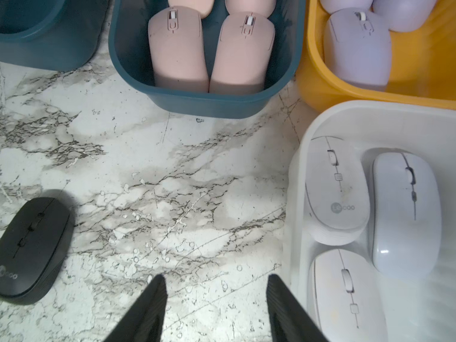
After spinning the image half a turn, is the black mouse on the left-hand side? No.
If the camera pans steadily, which direction, left or right, makes the dark blue storage box at (134, 13) drop out of view soonest? Right.
In a list sorted by increasing x-coordinate, would an object exactly at the image centre come before or after the dark blue storage box at (134, 13)? After.
